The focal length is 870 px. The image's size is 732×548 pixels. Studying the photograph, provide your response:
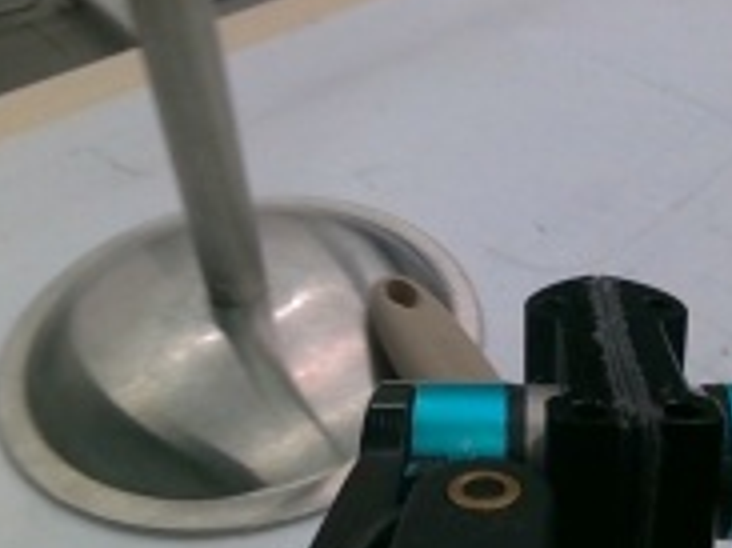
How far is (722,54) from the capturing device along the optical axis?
0.424 metres

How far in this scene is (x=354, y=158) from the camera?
1.208 feet

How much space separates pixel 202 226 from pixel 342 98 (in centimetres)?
17.1

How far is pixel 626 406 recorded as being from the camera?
0.071 metres

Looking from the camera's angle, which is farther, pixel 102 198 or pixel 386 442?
pixel 102 198

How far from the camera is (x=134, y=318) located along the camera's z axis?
0.953 feet

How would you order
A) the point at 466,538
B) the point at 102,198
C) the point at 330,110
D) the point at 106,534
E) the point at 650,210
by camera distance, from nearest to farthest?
1. the point at 466,538
2. the point at 106,534
3. the point at 650,210
4. the point at 102,198
5. the point at 330,110

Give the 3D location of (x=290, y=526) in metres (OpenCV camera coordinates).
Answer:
(-0.019, 0.067, 0.233)

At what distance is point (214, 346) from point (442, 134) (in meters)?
0.154

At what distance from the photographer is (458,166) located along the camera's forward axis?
0.360 metres

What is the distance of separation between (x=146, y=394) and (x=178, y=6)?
113mm

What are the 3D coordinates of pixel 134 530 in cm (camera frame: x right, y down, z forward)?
(-5.9, 6.7, 23.7)

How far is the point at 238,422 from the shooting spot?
0.255 meters

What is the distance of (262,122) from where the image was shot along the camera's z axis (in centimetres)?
39.5

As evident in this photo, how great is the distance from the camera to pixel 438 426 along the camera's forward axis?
3.02 inches

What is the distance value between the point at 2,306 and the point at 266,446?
0.387ft

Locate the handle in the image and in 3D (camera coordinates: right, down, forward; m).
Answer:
[414, 322], at (0.014, 0.014, 0.251)

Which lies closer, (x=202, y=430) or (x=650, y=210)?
(x=202, y=430)
